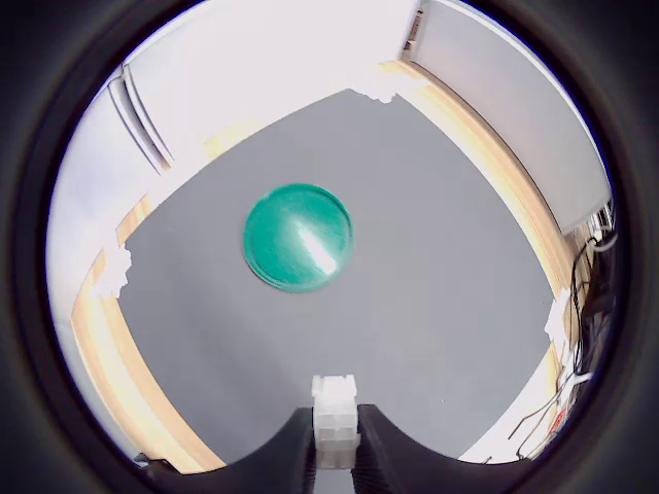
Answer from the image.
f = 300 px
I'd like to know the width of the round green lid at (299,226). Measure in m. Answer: Approximately 0.087 m.
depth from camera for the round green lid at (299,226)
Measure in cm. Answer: 23.0 cm or so.
